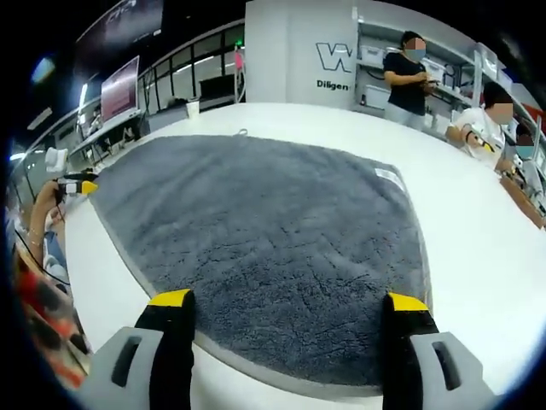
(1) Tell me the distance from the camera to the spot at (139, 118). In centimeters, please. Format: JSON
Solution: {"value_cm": 52.6}
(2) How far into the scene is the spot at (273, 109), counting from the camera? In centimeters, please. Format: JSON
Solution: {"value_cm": 75.7}
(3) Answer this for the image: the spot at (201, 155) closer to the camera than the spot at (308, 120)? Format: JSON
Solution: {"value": true}
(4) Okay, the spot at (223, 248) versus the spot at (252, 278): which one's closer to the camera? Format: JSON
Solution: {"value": "spot at (252, 278)"}
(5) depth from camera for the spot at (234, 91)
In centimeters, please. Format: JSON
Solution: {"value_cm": 237.0}
